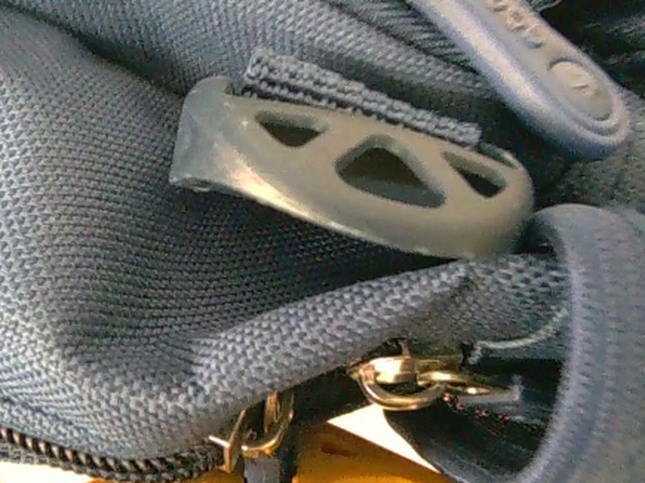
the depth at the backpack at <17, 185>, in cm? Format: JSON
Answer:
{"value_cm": 5.6}
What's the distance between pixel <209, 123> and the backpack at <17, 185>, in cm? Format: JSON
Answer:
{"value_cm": 2.1}
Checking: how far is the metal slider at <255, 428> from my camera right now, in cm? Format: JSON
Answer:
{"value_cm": 7.2}
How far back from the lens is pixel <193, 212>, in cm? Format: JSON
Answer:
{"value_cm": 6.7}
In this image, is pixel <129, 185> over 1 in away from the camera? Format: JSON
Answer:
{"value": true}
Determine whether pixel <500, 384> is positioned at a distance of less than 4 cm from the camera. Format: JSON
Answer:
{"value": false}
